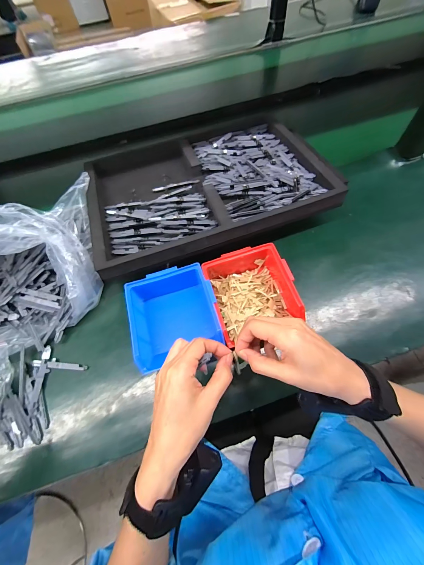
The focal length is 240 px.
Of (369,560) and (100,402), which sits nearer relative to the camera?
(369,560)

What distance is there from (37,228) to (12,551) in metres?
0.665

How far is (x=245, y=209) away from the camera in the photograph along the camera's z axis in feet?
1.390

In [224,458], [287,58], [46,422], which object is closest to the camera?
[46,422]

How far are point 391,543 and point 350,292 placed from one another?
0.300m

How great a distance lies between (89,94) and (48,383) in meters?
0.849

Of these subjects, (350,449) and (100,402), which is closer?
(100,402)

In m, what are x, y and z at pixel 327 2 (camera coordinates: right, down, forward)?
(0.446, -1.089, 0.938)

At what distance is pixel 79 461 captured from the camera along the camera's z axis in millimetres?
332

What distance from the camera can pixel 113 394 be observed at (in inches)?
14.18

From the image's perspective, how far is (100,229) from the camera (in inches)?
15.84

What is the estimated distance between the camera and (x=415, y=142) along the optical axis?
0.506m

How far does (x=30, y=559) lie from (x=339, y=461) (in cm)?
108.1

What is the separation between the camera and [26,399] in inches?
14.32

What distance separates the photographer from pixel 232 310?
375 mm

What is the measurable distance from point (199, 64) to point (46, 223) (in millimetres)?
831

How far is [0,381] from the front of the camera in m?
0.352

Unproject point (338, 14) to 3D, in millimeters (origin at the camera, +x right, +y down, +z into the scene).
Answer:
(508, -1076, 971)

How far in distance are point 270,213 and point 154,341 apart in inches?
11.34

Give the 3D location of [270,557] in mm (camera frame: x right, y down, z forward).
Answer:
(50, 235, 207)

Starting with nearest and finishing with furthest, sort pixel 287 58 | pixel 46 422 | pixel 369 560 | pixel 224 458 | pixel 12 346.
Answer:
pixel 369 560 → pixel 46 422 → pixel 12 346 → pixel 224 458 → pixel 287 58

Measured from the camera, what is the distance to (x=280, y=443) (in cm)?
45.4

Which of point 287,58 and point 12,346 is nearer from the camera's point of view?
point 12,346
